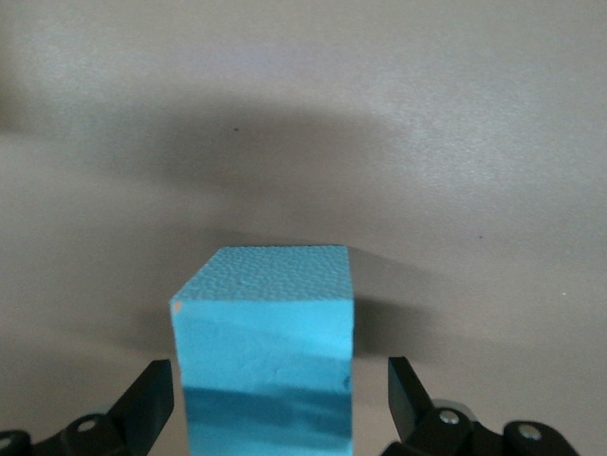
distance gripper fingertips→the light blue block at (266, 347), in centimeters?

Around 5.5cm to the light blue block at (266, 347).

